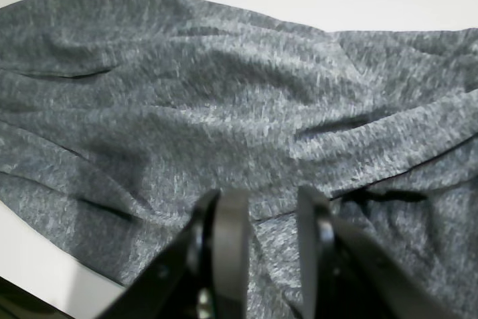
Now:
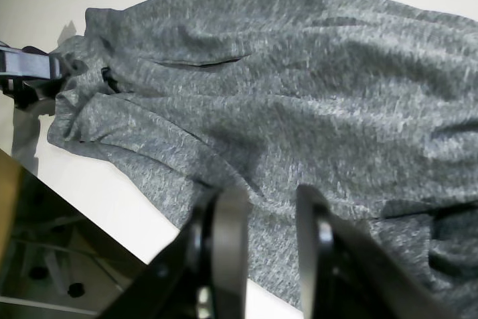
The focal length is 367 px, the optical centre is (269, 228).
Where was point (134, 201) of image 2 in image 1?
[13, 227]
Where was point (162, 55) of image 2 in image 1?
[28, 66]
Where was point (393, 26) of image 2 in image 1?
[252, 36]
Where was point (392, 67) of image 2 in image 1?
[255, 74]
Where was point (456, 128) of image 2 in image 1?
[315, 129]
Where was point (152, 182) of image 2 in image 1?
[31, 205]
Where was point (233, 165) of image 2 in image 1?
[117, 179]
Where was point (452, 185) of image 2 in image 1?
[321, 182]
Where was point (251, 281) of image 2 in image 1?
hidden
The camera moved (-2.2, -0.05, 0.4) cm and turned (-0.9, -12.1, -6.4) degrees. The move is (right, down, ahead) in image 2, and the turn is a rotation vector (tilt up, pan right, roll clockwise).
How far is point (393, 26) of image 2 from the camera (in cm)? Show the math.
In image 1: (252, 36)
Lens distortion: small
Corrected for the turn = (252, 36) rotated by (0.9, 12.1, 6.4) degrees = (353, 29)
Shift in x = 353 - 393 = -40 px
Pixels from centre = 353 - 269 = 84 px
Depth = (focal length · move right - pixels from centre · move ahead) / shift = (367 · (-2.2) - 84 · 0.4) / (-40) = (-807.4 - 33.6) / (-40) = -841 / (-40) = 21.0 cm
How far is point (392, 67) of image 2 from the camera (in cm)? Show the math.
In image 1: (255, 74)
Lens distortion: small
Corrected for the turn = (255, 74) rotated by (0.9, 12.1, 6.4) degrees = (351, 68)
Shift in x = 351 - 392 = -41 px
Pixels from centre = 351 - 269 = 82 px
Depth = (focal length · move right - pixels from centre · move ahead) / shift = (367 · (-2.2) - 82 · 0.4) / (-41) = (-807.4 - 32.8) / (-41) = -840.2 / (-41) = 20.5 cm
